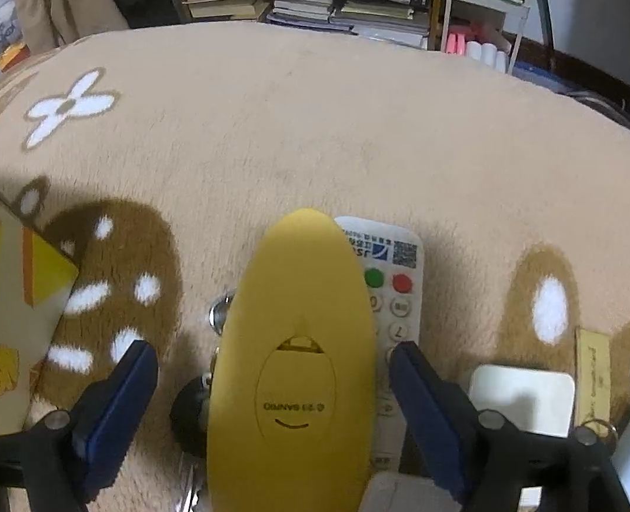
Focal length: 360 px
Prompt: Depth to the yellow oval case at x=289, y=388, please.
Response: The yellow oval case at x=289, y=388 sits about 11.0 centimeters away.

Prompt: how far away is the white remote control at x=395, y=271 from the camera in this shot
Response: The depth is 13.9 centimeters.

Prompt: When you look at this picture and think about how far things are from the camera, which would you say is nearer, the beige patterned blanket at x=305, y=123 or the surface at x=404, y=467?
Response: The surface at x=404, y=467 sits closer.

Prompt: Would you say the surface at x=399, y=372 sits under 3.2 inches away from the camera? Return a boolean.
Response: False

